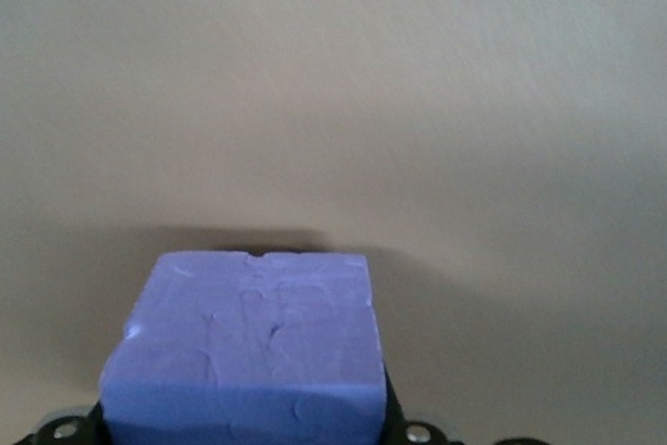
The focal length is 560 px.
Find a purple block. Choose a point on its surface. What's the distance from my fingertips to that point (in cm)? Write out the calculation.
Where the fingertips would meet: at (257, 397), depth ≈ 16.4 cm
Purple block: at (245, 382), depth ≈ 10.8 cm
Forward = object depth − fingertip depth = 10.8 − 16.4 = -5.6 cm
Right of the fingertips ≈ 0.1 cm
Down from the fingertips ≈ -2.4 cm
Distance = √(forward² + right² + down²) = √((-5.6)² + 0.1² + (-2.4)²) = 6.1 cm
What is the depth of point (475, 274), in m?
0.19
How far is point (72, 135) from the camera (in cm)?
17.2
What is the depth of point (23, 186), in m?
0.18
